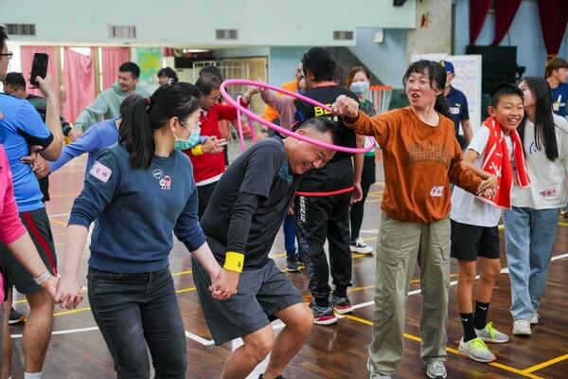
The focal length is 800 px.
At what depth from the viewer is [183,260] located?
826 cm

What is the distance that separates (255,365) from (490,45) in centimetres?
1890

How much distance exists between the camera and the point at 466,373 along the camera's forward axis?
485 centimetres

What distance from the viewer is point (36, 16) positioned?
16453 mm

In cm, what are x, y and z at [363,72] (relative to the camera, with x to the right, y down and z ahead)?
(87, -129, 883)

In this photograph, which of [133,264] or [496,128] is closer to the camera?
[133,264]

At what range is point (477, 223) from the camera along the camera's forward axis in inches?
197

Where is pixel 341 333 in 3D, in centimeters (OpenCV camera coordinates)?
(41, 102, 570)

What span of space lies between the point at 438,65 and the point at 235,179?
1371 millimetres

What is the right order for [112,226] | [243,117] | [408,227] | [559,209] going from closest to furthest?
1. [112,226]
2. [408,227]
3. [559,209]
4. [243,117]

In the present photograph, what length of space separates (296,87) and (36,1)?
9.94m

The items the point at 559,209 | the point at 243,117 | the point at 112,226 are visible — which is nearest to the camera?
the point at 112,226

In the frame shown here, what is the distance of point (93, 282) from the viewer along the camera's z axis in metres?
3.39

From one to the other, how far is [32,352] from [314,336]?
202 cm

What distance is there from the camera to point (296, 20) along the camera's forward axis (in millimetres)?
19422

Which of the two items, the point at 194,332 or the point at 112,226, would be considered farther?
the point at 194,332

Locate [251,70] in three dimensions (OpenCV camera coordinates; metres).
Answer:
(-0.86, -3.12, 21.00)

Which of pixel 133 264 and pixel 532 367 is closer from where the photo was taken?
pixel 133 264

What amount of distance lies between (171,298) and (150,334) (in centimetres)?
18

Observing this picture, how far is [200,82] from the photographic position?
654 cm

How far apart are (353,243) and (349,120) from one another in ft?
14.3

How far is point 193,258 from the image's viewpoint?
382 cm

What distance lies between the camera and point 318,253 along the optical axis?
5.88 m
